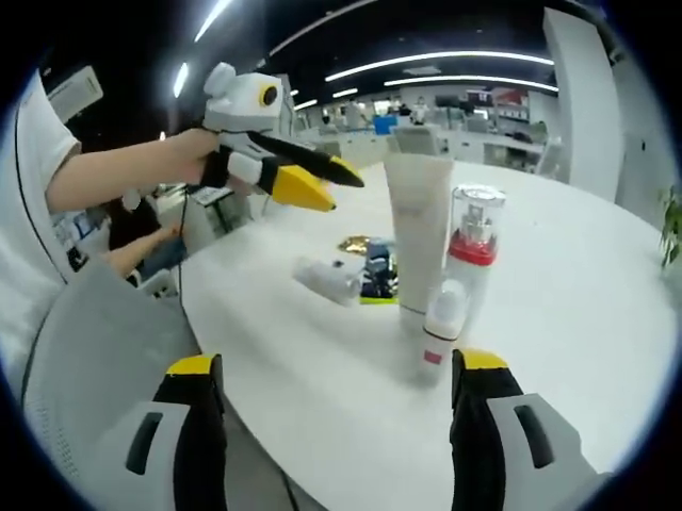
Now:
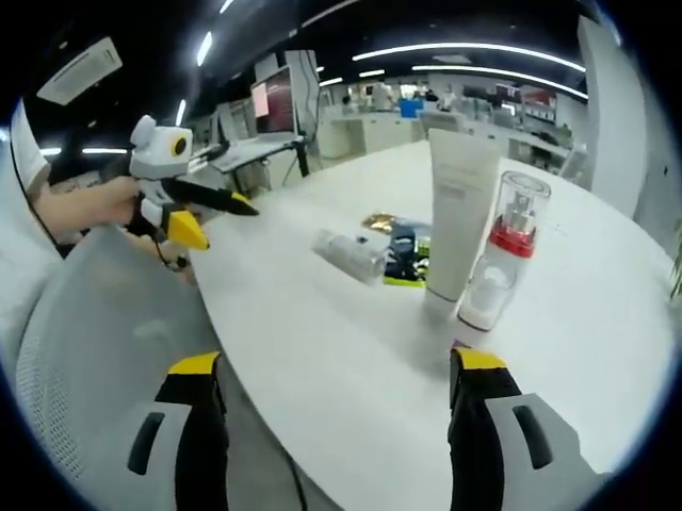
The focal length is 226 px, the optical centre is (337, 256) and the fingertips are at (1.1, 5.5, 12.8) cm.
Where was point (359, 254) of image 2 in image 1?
[335, 278]
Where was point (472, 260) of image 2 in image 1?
[438, 273]
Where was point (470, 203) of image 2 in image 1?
[428, 221]
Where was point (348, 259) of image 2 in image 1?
[326, 283]
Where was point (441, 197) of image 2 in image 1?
[400, 218]
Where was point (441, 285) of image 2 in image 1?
[411, 300]
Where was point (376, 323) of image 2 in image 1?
[355, 341]
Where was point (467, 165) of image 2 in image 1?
[420, 185]
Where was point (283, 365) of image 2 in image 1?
[270, 386]
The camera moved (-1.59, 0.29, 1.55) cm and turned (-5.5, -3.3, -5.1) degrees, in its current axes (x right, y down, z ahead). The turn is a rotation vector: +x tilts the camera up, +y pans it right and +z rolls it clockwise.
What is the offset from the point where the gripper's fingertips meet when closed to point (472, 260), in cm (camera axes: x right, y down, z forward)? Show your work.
Match in image 1: (438, 273)
Lens distortion: too large to triangulate
Depth by eye ≈ 17.2 cm
Right of the camera ≈ 11.8 cm
Down from the camera ≈ 0.4 cm
Offset = (right, down, depth) − fingertips = (11.8, 0.4, 17.2) − (1.1, 5.5, 12.8) = (10.7, -5.1, 4.4) cm
Would the fingertips close on that exact spot? no
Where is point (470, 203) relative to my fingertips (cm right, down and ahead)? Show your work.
Match in image 1: (428, 221)
Lens distortion: too large to triangulate
Depth by eye ≈ 14.9 cm
Right of the camera ≈ 10.3 cm
Down from the camera ≈ -4.0 cm
Offset = (right, down, depth) − fingertips = (10.3, -4.0, 14.9) − (1.1, 5.5, 12.8) = (9.2, -9.5, 2.1) cm
Would the fingertips close on that exact spot? no
